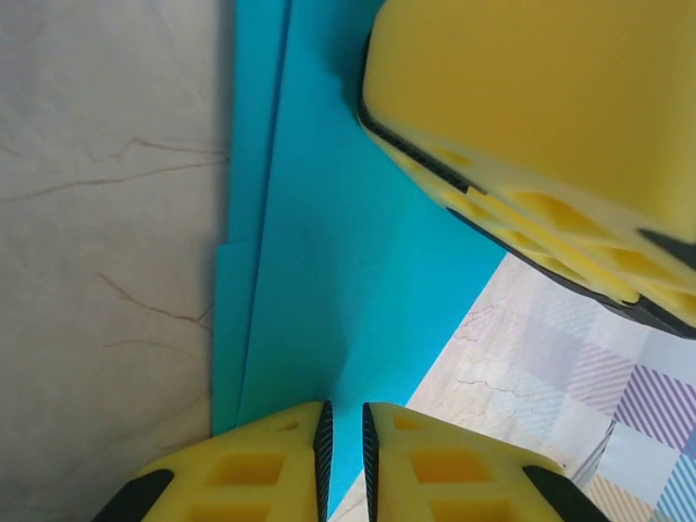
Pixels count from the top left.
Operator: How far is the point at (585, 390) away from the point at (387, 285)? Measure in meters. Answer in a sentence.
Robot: Between the point at (585, 390) and the point at (387, 285), the distance is 0.313 m.
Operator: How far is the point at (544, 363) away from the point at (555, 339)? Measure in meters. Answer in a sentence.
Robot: Between the point at (544, 363) and the point at (555, 339), the distance is 0.013 m.
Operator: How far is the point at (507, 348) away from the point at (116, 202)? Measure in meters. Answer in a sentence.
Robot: Between the point at (507, 348) and the point at (116, 202), the distance is 0.155 m.
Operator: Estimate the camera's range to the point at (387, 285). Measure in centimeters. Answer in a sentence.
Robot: Measured from the camera, the point at (387, 285) is 9.2 cm away.
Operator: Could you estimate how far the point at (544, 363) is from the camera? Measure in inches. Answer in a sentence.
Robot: In camera coordinates, the point at (544, 363) has a depth of 8.5 in.
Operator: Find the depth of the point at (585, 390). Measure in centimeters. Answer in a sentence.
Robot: The range from the camera to the point at (585, 390) is 32.9 cm.
